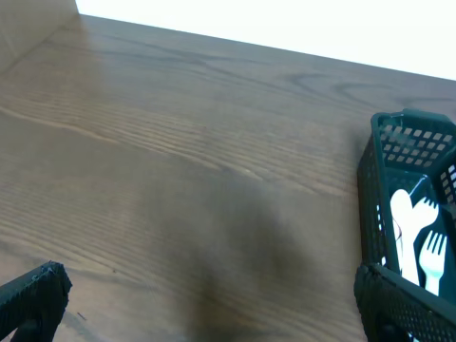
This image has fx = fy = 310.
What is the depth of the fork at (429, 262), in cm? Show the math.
Physical span ≈ 2.8 cm
Endpoints: (419, 261), (444, 264)
Apparent span = √((444 − 419)² + (264 − 261)²) = 25 px
Depth = focal length × physical span / apparent span = 310 × 2.8 / 25 = 34.7 cm
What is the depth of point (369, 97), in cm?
54.3
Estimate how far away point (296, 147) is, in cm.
46.5
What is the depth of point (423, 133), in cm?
38.9
